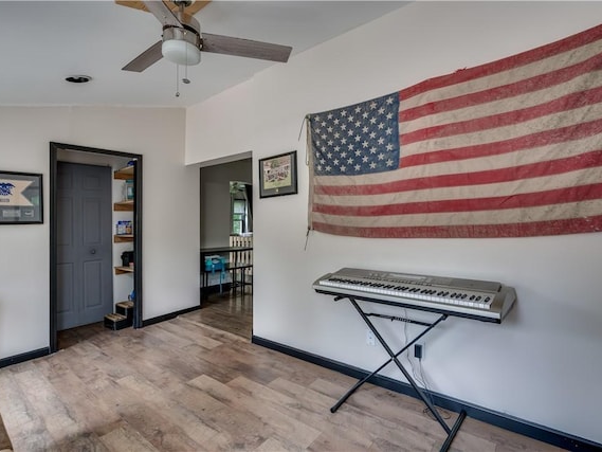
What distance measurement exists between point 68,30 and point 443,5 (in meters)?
2.45

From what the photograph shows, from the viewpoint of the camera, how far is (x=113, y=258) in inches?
168

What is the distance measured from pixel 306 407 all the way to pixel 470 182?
1855mm

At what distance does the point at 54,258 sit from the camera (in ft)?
10.7

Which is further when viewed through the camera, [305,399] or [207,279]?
[207,279]

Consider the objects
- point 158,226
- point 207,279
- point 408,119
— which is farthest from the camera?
point 207,279

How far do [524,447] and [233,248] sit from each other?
15.9ft

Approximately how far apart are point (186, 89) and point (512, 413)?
3.99m

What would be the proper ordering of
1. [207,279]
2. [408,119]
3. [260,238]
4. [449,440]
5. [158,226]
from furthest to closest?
[207,279] → [158,226] → [260,238] → [408,119] → [449,440]

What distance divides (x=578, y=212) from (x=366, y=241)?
1.31 metres

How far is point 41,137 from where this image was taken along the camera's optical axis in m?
3.15

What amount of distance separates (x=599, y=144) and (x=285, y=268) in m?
2.42

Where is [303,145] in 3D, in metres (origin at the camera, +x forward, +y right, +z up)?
(2.91, 0.02, 0.73)

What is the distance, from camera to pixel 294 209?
302 centimetres

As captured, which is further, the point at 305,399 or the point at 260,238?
the point at 260,238

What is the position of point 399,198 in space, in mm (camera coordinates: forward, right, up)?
(2275, 710, 199)

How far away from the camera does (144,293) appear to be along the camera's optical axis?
396 cm

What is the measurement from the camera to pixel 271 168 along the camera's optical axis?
125 inches

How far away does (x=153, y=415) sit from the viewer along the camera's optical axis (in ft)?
7.11

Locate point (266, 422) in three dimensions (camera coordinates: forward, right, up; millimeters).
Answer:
(2064, -221, -1262)

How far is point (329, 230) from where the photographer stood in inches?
107

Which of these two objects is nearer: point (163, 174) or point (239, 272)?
point (163, 174)

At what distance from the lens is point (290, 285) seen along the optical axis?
10.1ft
